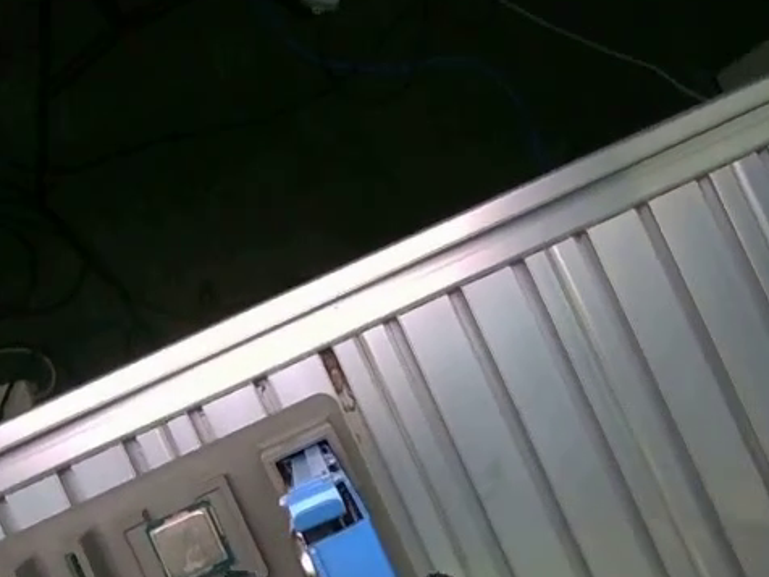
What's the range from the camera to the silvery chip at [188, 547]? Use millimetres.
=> 332 millimetres.
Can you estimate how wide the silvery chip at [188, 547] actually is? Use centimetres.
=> 3.5 centimetres.
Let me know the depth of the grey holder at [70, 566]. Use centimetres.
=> 31.7 centimetres.
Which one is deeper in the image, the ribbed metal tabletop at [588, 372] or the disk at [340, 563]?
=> The ribbed metal tabletop.
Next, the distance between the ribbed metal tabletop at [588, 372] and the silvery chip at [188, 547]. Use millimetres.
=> 241 millimetres.
